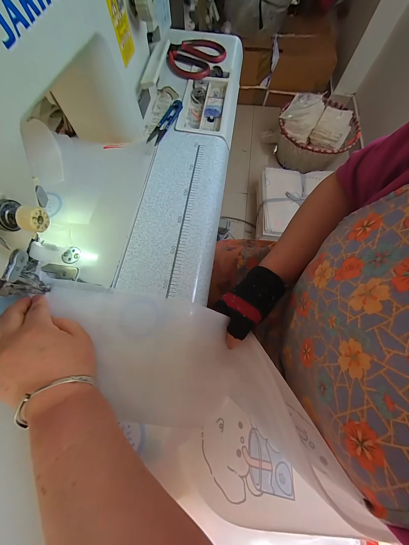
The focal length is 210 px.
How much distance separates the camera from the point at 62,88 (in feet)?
0.959

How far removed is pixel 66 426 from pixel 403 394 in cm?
24.7

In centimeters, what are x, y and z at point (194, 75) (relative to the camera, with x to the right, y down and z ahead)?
(-1.9, -38.7, 41.5)

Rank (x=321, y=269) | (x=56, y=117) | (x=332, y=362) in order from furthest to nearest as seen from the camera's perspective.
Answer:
1. (x=56, y=117)
2. (x=321, y=269)
3. (x=332, y=362)

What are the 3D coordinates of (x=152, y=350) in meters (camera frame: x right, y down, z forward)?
(-0.061, 0.092, 0.249)

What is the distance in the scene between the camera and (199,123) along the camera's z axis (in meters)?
0.399

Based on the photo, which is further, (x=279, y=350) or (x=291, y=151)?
(x=291, y=151)

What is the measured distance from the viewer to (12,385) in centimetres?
19.1

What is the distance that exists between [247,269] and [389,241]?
0.886 feet

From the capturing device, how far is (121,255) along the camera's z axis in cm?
28.9

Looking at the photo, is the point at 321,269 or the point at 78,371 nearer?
the point at 78,371

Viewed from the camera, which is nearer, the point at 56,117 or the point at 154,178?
the point at 154,178

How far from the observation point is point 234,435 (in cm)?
26.0

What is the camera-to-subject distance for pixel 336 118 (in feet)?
3.758

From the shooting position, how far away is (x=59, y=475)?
15.4 cm

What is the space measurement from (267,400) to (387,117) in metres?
1.870

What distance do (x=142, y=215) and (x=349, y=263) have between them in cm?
26.7

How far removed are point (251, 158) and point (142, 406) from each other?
150.6cm

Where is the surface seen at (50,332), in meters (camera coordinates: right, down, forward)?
(-0.154, 0.060, 0.212)

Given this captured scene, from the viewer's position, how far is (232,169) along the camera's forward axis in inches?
54.96

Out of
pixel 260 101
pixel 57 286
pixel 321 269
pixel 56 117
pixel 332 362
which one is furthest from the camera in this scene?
pixel 260 101

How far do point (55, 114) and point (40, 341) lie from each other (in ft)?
1.347

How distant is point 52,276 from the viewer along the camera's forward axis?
0.915 feet
